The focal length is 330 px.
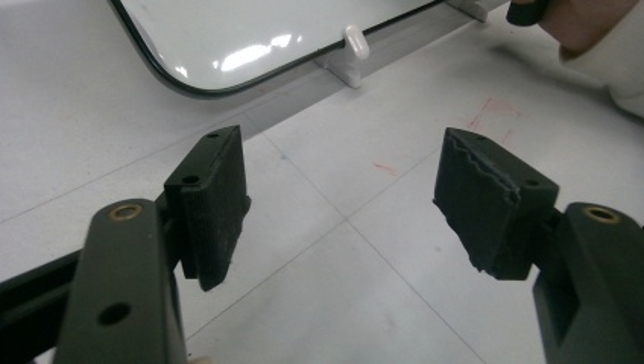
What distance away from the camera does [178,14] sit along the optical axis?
15.5 centimetres

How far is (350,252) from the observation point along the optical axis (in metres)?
0.16

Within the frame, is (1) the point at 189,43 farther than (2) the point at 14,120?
No

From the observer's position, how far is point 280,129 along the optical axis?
198 mm

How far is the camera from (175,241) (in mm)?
79

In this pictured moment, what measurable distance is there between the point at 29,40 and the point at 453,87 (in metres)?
0.29

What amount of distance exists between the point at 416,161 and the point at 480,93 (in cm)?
9.5

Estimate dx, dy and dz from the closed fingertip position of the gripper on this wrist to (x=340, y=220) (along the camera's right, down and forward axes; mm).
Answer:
(5, 24, 60)

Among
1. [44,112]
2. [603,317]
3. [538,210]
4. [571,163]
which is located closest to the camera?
[603,317]

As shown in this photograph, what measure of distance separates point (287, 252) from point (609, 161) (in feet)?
0.75

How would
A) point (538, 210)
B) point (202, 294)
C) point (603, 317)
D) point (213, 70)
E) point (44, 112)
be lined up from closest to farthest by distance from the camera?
point (603, 317)
point (538, 210)
point (202, 294)
point (213, 70)
point (44, 112)

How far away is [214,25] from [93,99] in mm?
92

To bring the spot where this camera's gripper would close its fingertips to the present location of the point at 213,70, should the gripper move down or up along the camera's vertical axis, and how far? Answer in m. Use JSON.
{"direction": "up", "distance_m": 0.051}

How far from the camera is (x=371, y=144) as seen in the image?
0.20 m

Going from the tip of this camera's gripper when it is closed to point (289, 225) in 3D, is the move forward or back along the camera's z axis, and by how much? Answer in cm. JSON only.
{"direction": "forward", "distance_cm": 5.5}

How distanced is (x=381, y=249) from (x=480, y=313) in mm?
52

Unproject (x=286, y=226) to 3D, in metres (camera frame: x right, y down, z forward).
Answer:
(-0.018, 0.022, 0.162)

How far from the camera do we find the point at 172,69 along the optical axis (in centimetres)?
15.3

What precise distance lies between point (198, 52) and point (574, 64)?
0.852 ft

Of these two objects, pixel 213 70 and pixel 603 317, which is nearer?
pixel 603 317

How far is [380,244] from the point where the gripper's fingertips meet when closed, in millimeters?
70

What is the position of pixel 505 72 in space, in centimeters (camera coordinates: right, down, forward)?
(14.9, -9.0, 26.7)

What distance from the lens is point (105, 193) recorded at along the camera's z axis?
160 mm

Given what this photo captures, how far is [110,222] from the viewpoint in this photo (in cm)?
7.2

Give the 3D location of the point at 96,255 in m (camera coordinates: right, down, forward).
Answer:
(-0.044, 0.014, 0.063)

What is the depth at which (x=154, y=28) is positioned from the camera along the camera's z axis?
14.9 centimetres

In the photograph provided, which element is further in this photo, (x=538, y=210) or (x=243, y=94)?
(x=243, y=94)
